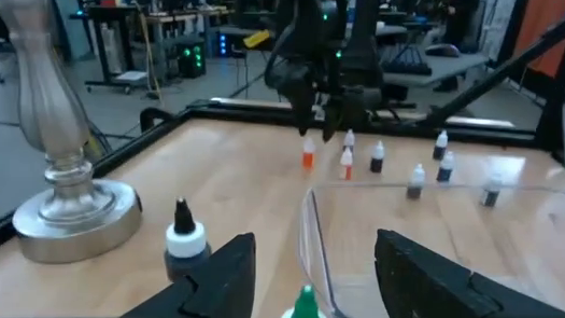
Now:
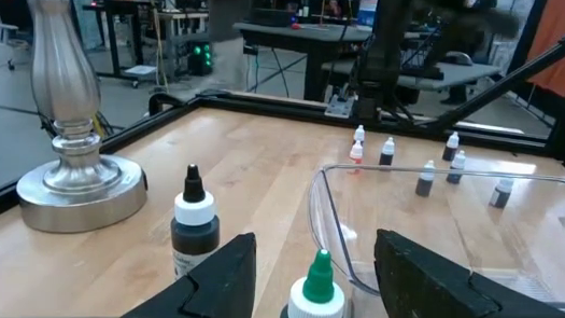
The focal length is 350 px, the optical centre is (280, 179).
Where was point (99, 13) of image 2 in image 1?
[86, 21]
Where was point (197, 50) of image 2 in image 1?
[187, 52]
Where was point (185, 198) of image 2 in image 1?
[176, 230]
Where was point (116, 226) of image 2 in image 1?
[113, 252]
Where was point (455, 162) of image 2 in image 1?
[444, 163]
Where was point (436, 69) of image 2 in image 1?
[423, 65]
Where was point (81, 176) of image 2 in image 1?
[75, 205]
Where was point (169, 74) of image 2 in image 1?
[160, 78]
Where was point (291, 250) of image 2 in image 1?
[285, 266]
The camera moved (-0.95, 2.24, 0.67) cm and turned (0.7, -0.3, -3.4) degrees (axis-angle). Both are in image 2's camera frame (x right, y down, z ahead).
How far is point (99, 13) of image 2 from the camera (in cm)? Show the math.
Match in image 1: (86, 21)
Lens distortion: small
Corrected for the turn = (86, 21) rotated by (-0.7, 0.3, 3.4) degrees = (99, 16)
Shift in y = 16 - 13 = 3 px, too small to triangulate
Depth ≈ 374.7 cm
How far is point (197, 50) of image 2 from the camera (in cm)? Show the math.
Match in image 1: (187, 52)
Lens distortion: small
Corrected for the turn = (187, 52) rotated by (-0.7, 0.3, 3.4) degrees = (197, 52)
Shift in y = 52 - 50 = 2 px, too small to triangulate
Depth ≈ 407.2 cm
